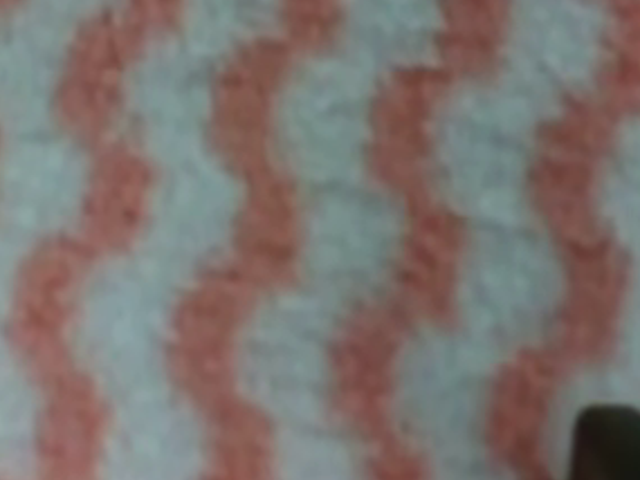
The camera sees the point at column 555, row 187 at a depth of 5.3 in.
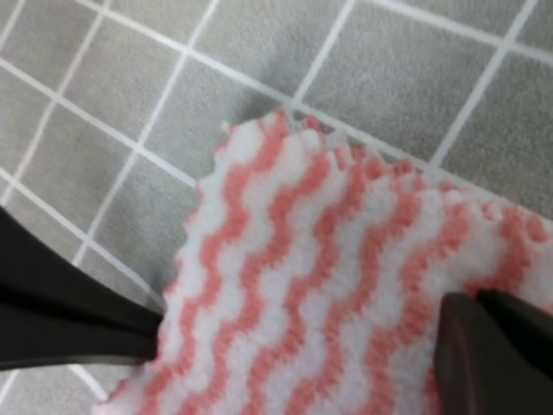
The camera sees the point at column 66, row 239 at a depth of 7.7 in.
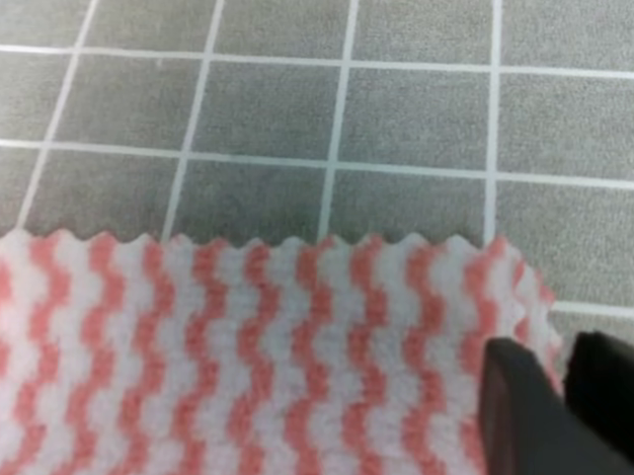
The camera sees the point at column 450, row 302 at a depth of 6.6 in.
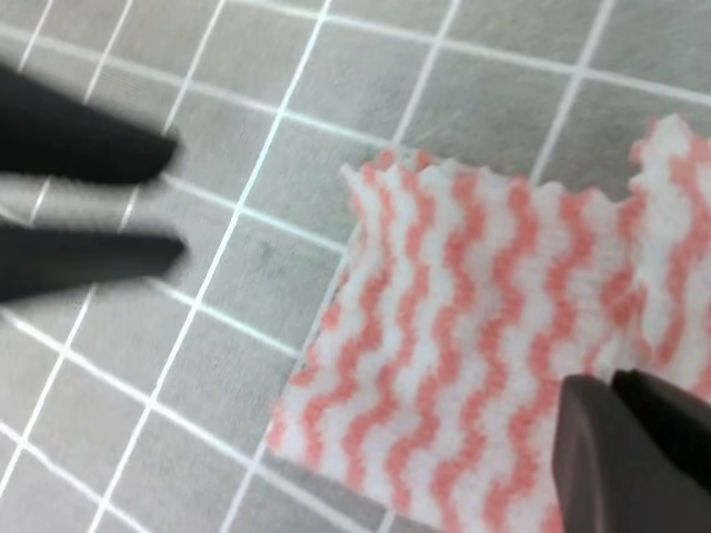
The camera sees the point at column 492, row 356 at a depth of 7.5 in.
